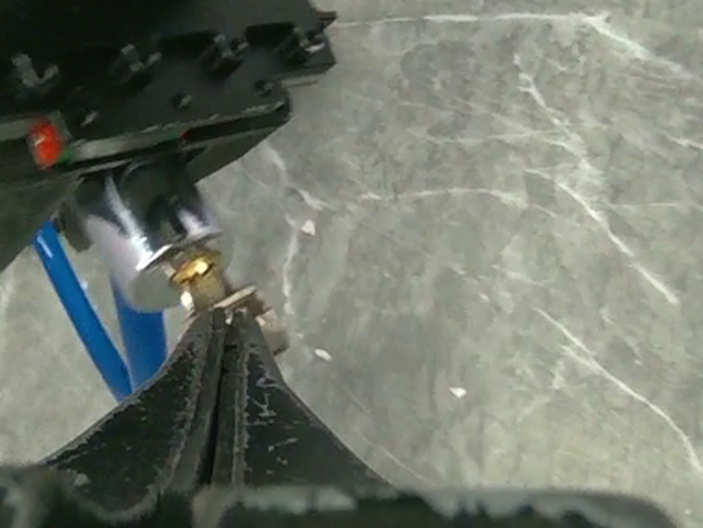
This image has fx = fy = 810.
I'm trying to figure out how much farther back pixel (x=377, y=301) is than pixel (x=138, y=96). Any idea in mm? 250 mm
What's the distance from my viewpoint to pixel (x=418, y=312) in mm? 387 mm
does pixel (x=230, y=305) sit closer to the lens than pixel (x=465, y=431) does yep
How far into the scene is pixel (x=424, y=314), counting from the camera in mm? 386 mm
How far does pixel (x=411, y=392) lie from the point of view of this shot in mm? 367 mm
Length of the straight line joining pixel (x=465, y=431) and pixel (x=424, y=314) in mm? 60 mm
Based on this photo, what's the distance between pixel (x=230, y=305) and pixel (x=411, y=392) in mm? 223 mm
